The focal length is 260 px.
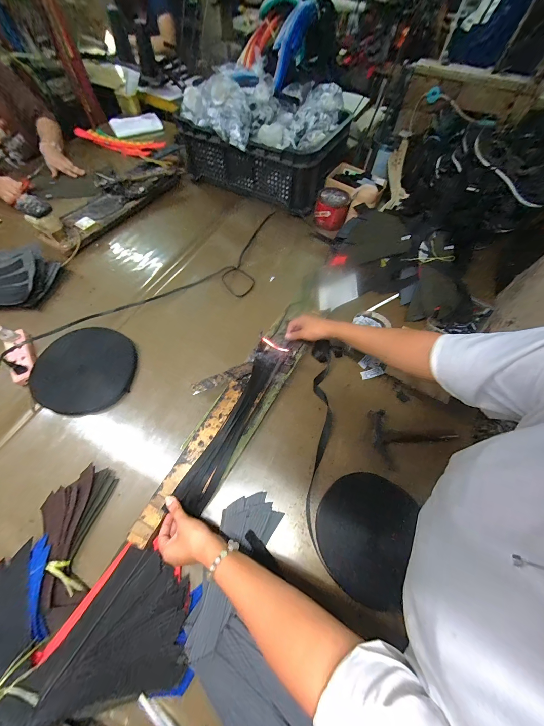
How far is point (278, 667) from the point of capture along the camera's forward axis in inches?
10.08

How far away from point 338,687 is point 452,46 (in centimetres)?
290.5

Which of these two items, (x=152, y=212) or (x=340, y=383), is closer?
(x=340, y=383)

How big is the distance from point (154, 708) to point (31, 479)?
0.413 meters

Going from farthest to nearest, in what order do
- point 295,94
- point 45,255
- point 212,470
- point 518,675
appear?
1. point 295,94
2. point 45,255
3. point 212,470
4. point 518,675

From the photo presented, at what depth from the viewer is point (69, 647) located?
1.146 feet

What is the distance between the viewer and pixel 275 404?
1.885 ft

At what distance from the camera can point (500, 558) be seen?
0.197 meters

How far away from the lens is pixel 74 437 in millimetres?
528

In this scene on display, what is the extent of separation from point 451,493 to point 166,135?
1.764 m

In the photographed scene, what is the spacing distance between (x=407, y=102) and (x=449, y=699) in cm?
171.4

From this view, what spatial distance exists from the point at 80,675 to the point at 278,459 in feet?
1.272

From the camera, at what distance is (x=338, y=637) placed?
0.257 metres

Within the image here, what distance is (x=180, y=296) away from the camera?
0.691m

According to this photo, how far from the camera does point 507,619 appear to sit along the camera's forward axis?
16.8 centimetres

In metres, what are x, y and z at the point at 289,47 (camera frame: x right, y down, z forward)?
(0.058, -1.020, 0.842)

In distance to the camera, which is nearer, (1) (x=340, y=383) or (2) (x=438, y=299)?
(1) (x=340, y=383)

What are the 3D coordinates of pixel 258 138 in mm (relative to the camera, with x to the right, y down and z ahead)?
(-42, -684, 795)

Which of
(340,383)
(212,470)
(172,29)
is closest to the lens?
(212,470)

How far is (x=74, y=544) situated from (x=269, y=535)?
327 mm

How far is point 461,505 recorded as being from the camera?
0.264m

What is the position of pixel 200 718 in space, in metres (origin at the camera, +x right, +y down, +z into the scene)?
(-0.101, 0.507, 0.372)

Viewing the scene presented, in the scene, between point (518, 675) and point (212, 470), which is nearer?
point (518, 675)
